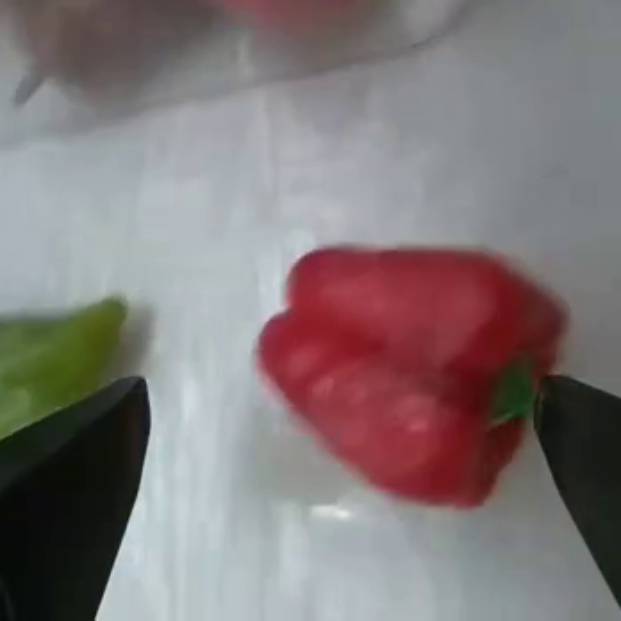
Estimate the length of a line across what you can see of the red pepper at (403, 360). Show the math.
True size ≈ 5.6 cm
Opposite edges: (353, 466), (456, 253)
Size in the image = √((456 − 353)² + (466 − 253)²) = 237 px
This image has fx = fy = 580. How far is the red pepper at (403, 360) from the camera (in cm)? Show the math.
Distance = focal length × true size ÷ size in the image = 580 × 5.6 ÷ 237 = 13.7 cm
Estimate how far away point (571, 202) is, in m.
0.184
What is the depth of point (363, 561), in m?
0.185
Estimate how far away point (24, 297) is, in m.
0.223
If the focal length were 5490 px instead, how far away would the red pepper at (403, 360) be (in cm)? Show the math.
Distance = focal length × true size ÷ size in the image = 5490 × 5.6 ÷ 237 = 129.7 cm
